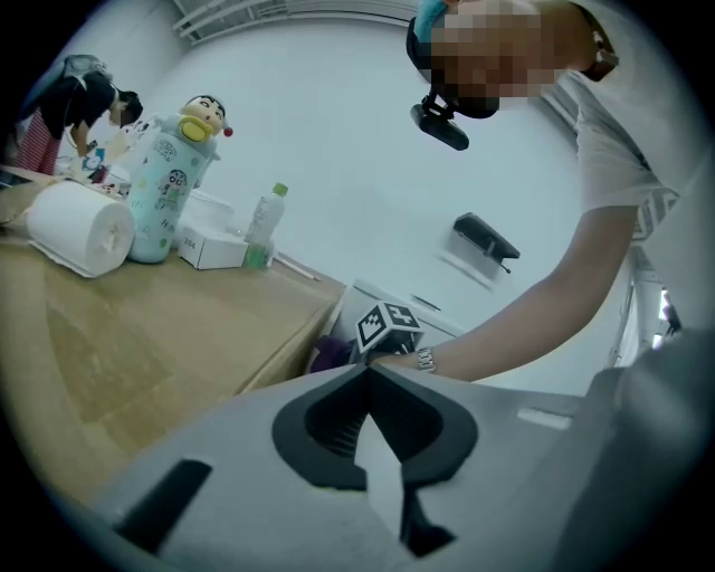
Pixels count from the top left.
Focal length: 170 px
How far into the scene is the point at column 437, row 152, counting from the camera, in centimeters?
58.9 centimeters
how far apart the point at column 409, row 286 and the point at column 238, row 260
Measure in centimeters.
54.6 centimeters
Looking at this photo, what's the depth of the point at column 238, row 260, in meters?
0.280 meters
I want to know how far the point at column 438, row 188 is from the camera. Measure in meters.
0.601 meters
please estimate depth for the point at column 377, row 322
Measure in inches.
10.1 inches
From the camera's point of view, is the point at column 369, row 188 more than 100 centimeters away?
no
